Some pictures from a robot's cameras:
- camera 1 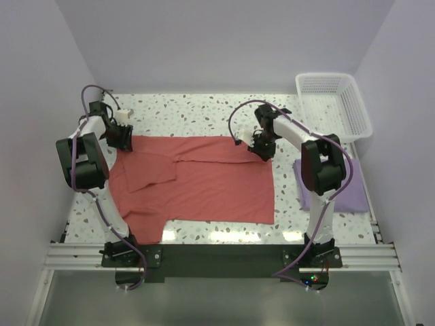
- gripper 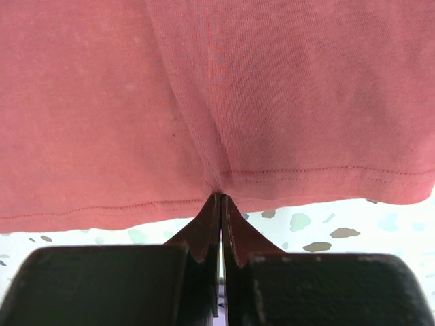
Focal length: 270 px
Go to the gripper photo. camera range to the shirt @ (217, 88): 0.13 meters.
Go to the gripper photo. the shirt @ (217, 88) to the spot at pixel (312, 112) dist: 0.05 meters.
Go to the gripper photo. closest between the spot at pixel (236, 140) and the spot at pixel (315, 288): The spot at pixel (315, 288).
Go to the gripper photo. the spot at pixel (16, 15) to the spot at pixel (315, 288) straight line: 0.15 meters.
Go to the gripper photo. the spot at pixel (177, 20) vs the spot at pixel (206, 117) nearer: The spot at pixel (177, 20).
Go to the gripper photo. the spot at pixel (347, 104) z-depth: 0.13 meters.
